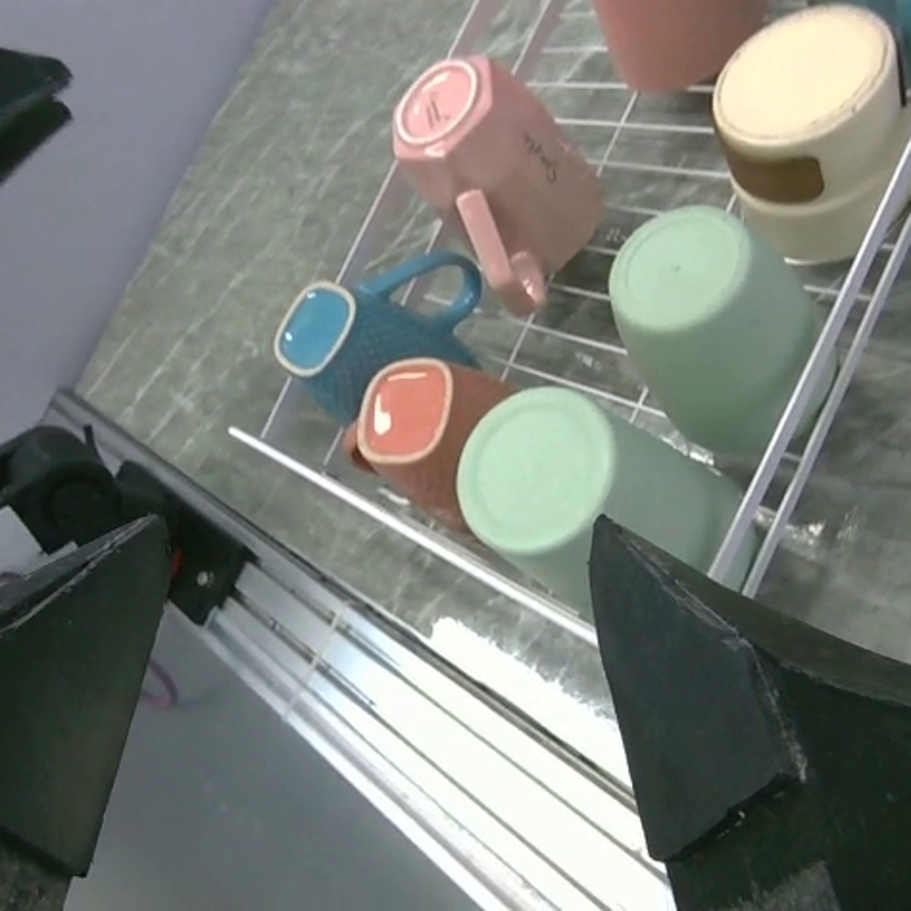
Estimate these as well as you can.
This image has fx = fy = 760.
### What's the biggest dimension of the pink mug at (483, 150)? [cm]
12.5

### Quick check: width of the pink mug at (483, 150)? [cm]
7.3

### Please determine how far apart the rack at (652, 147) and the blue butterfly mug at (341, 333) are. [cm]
25.6

